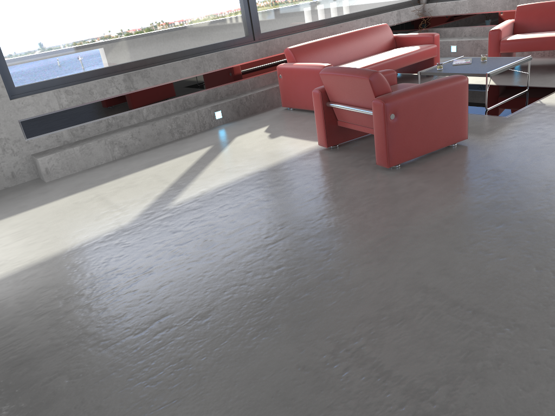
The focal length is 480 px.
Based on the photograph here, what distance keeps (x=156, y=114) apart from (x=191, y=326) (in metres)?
4.64

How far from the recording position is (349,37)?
760 cm

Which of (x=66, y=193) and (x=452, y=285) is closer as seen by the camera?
(x=452, y=285)

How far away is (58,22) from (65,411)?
200 inches

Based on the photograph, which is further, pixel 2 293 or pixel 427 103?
pixel 427 103

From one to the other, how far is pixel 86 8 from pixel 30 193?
2422 millimetres

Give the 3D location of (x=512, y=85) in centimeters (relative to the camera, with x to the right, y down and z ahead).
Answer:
(322, -168, 658)

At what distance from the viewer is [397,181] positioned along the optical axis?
13.7 feet

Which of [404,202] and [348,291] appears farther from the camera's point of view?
[404,202]

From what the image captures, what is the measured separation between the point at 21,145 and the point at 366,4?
6479 mm

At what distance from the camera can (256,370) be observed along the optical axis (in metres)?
2.32

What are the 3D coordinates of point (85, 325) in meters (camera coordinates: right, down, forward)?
(-1.15, 0.71, 2.88)

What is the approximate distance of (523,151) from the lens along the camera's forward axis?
14.2ft

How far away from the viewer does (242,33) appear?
24.5 feet

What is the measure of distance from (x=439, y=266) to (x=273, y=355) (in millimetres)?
1176

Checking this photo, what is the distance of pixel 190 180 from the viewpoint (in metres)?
5.00

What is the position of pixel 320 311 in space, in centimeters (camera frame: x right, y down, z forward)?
(24, 57, 267)

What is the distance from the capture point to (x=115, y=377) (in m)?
2.43

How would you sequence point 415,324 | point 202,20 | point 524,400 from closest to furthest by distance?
point 524,400, point 415,324, point 202,20

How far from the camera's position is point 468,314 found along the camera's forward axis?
246cm

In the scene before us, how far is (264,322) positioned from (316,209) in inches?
56.3

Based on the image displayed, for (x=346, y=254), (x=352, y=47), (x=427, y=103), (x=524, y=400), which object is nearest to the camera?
(x=524, y=400)

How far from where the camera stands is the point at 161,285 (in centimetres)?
318
